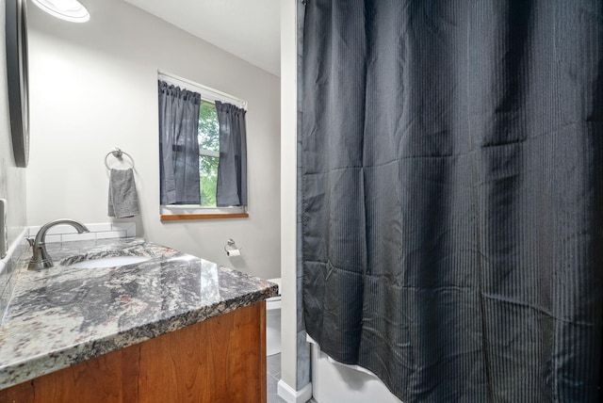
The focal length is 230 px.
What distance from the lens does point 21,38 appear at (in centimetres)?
77

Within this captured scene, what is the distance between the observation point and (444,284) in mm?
691

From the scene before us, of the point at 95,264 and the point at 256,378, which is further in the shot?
the point at 95,264

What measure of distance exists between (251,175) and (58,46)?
1.50 metres

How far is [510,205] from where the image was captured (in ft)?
1.88

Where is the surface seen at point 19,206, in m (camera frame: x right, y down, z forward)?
(-1.07, 0.02, 0.88)

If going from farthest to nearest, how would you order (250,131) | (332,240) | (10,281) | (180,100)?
(250,131)
(180,100)
(332,240)
(10,281)

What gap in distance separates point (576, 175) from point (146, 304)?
922 millimetres

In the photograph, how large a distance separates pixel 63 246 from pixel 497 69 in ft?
6.40

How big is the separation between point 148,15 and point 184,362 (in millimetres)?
2228

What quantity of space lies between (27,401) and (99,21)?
2.03 meters

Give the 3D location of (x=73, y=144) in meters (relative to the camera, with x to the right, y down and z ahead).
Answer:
(-1.36, -0.34, 1.39)

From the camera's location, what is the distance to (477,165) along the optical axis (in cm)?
62

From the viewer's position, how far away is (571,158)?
465 mm

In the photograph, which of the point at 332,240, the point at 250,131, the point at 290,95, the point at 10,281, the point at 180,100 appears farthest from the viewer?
the point at 250,131

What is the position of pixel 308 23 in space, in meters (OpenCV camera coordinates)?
(0.03, -0.85, 1.11)

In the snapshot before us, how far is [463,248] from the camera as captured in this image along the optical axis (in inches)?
26.0

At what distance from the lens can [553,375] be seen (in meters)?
0.48

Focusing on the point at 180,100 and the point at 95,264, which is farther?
the point at 180,100

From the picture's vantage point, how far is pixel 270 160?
8.25 ft

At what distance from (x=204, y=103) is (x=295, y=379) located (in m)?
2.14

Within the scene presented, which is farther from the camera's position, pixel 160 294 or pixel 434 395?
pixel 434 395

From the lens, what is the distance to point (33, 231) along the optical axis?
125 cm
